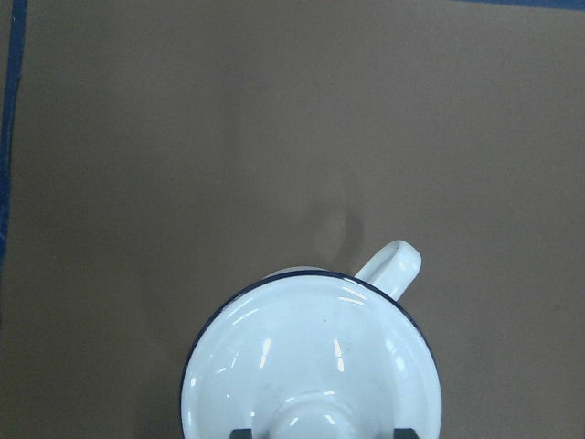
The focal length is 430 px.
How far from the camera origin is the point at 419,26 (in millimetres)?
280

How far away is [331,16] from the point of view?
0.280 metres

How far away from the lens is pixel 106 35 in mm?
279

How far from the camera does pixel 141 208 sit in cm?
27.6

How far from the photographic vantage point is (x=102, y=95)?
27.8cm

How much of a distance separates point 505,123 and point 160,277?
0.809ft

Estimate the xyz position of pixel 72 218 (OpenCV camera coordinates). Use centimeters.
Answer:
(-14.3, -0.3, 27.6)

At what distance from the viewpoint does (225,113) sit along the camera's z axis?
0.913 ft

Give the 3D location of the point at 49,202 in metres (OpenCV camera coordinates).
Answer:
(-0.158, -0.013, 0.276)

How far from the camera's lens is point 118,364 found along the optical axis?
27.5 cm

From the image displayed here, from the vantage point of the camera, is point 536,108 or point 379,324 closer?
point 379,324

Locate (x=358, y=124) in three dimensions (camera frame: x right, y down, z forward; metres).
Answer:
(0.043, -0.064, 0.279)

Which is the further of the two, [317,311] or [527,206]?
[527,206]

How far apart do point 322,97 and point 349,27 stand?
0.162 feet

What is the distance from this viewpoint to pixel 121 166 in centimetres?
27.7

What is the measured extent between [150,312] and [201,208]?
0.075 meters

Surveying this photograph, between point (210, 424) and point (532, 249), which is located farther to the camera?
point (532, 249)

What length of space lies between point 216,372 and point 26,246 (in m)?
0.187

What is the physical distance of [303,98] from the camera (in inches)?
10.98

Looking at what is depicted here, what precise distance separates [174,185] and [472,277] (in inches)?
8.00

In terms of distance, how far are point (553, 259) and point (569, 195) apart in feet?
0.143
